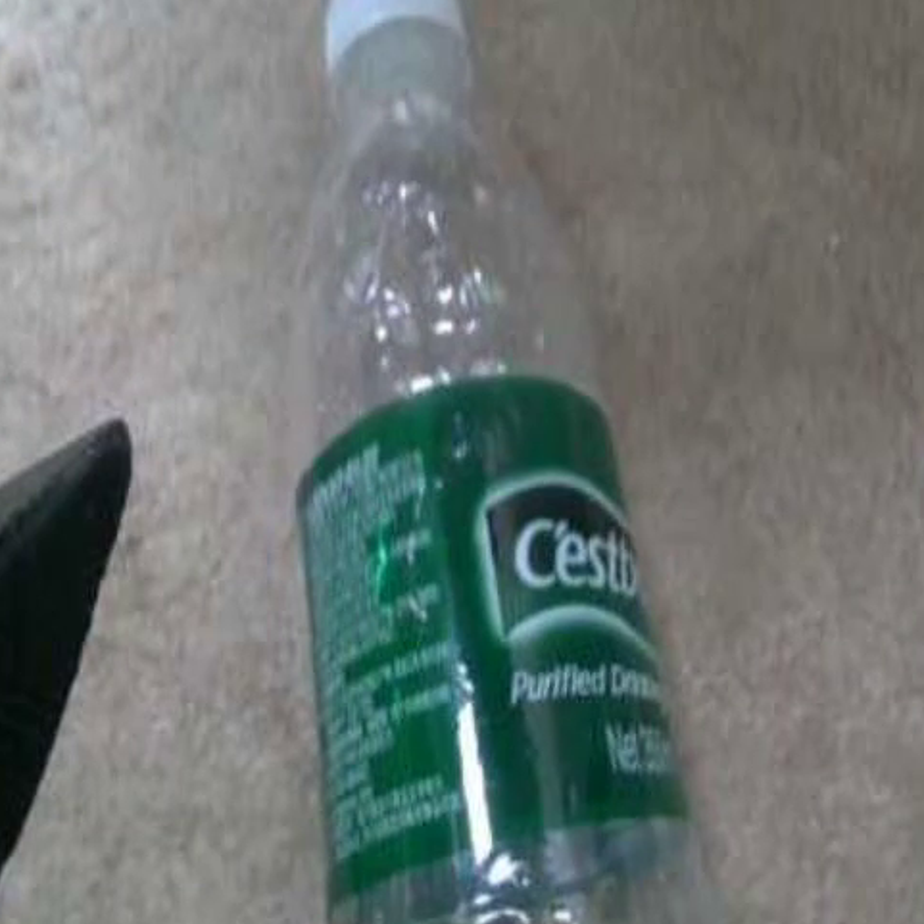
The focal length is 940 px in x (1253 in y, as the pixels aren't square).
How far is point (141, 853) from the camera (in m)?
0.19
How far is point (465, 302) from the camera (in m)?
0.17
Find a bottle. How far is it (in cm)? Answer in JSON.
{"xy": [519, 884], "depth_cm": 13.5}
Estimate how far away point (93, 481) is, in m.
0.11
